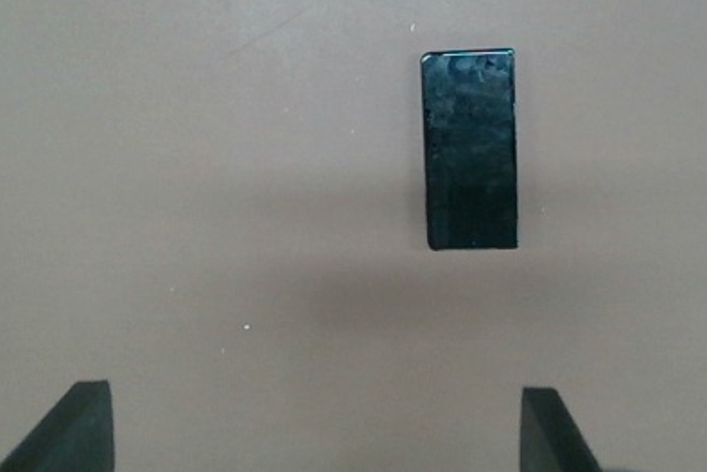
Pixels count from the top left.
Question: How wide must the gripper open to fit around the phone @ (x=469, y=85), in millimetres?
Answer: Something like 70mm.

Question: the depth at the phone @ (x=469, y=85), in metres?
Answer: I'd estimate 0.538m.

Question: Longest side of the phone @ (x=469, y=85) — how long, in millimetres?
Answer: around 155mm

